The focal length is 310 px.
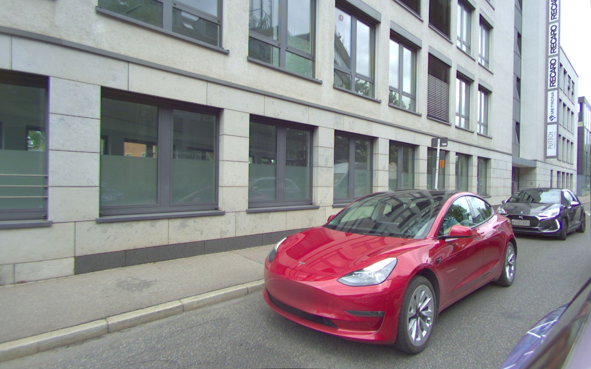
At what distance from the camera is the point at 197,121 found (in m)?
8.47

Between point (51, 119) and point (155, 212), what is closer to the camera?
point (51, 119)

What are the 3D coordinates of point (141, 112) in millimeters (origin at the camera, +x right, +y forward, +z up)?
(-3644, 7410, 1604)

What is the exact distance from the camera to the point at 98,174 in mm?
4810

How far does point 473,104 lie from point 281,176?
12435 millimetres

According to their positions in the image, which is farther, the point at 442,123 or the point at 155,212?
the point at 442,123

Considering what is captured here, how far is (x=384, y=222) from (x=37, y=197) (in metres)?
5.35

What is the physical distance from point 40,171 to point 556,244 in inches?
435

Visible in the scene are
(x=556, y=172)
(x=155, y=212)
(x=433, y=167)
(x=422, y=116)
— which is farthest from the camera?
(x=556, y=172)

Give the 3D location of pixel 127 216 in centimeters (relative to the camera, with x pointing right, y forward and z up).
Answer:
(-264, 492, -55)

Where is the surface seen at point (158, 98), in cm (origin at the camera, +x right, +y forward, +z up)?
(-235, 542, 142)

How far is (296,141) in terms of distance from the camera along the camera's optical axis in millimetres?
12256

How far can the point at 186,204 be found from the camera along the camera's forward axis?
5.78 meters

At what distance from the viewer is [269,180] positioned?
7108mm

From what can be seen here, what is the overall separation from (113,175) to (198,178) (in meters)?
1.45

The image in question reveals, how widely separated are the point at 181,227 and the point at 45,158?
224cm

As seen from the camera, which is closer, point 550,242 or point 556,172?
point 550,242

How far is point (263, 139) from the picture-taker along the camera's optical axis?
11.2 metres

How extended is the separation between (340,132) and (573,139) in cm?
3951

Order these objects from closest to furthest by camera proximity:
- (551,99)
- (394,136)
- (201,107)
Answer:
(201,107) < (394,136) < (551,99)

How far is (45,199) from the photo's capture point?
4.45 metres

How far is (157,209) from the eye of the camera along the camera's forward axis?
5.44 metres

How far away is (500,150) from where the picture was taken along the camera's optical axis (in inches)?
681
